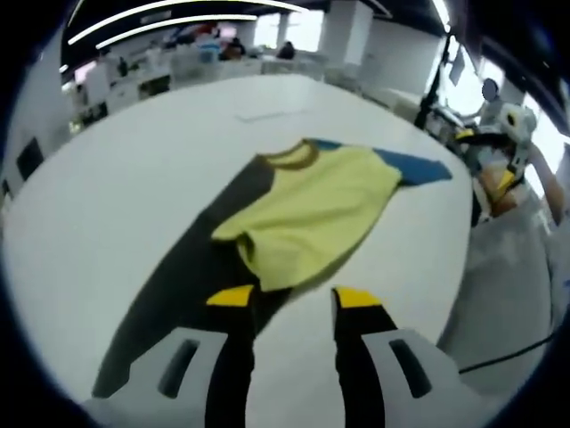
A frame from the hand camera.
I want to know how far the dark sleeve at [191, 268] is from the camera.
17.6 cm

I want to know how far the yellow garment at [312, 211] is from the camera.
24.5 cm

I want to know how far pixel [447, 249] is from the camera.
24.3 cm

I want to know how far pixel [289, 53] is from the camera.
221.2 cm

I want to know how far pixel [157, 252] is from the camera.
18.0 cm

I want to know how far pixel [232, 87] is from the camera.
66.1 cm

